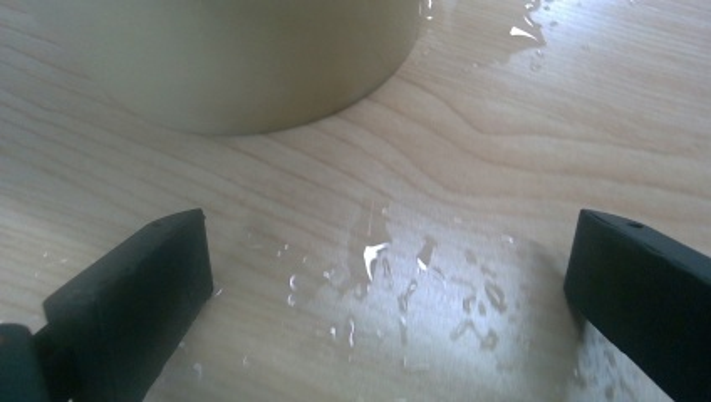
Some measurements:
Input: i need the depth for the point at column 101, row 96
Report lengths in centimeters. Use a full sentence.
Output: From the viewpoint of this photo, the point at column 101, row 96 is 12.7 cm away.
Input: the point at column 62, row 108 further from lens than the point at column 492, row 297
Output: Yes
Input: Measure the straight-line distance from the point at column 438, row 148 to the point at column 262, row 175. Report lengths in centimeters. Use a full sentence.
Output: Taking depth into account, the point at column 438, row 148 and the point at column 262, row 175 are 5.6 cm apart.
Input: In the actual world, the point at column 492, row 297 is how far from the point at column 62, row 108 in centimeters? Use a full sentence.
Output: The distance from the point at column 492, row 297 to the point at column 62, row 108 is 15.2 cm.
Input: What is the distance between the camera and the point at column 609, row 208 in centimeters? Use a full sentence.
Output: The point at column 609, row 208 appears at a camera distance of 10.8 cm.
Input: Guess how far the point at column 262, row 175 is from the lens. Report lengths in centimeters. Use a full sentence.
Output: Seen from the camera, the point at column 262, row 175 lies at a depth of 11.3 cm.
